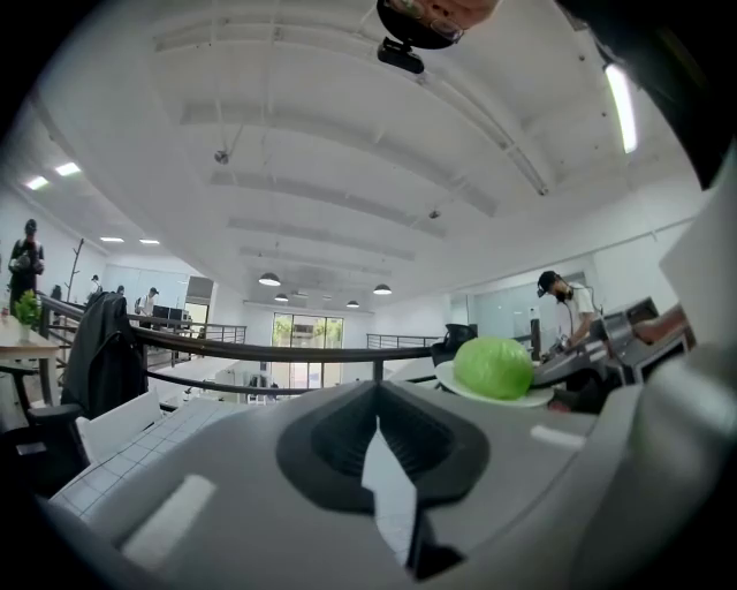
distance from camera to pixel <342, 307>?
A) 20.0 m
B) 6.3 m
C) 3.5 m
D) 11.2 m
B)
Say the depth of pixel <431, 165>.
A) 2.2 m
B) 3.7 m
C) 1.4 m
D) 0.8 m
A)
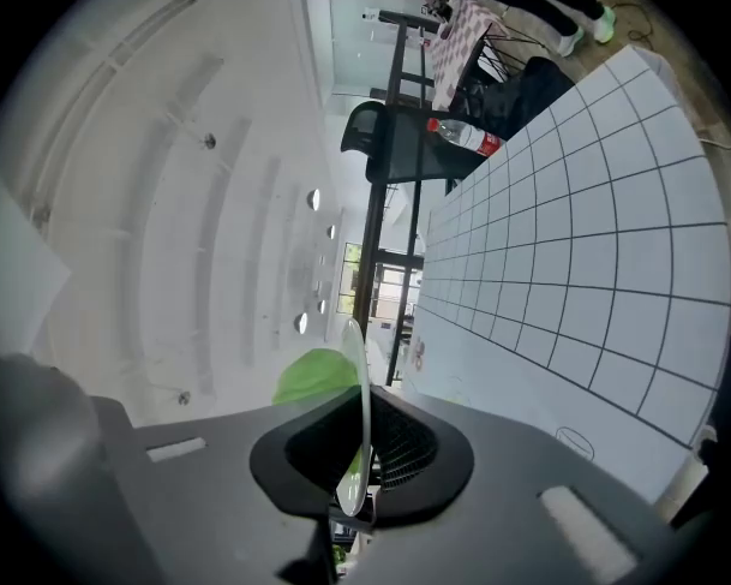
distance from camera to pixel <519, 276>?
A) 0.4 m
B) 0.3 m
B)
Say the depth of pixel <466, 256>.
A) 0.4 m
B) 0.7 m
C) 0.2 m
D) 0.3 m
A)
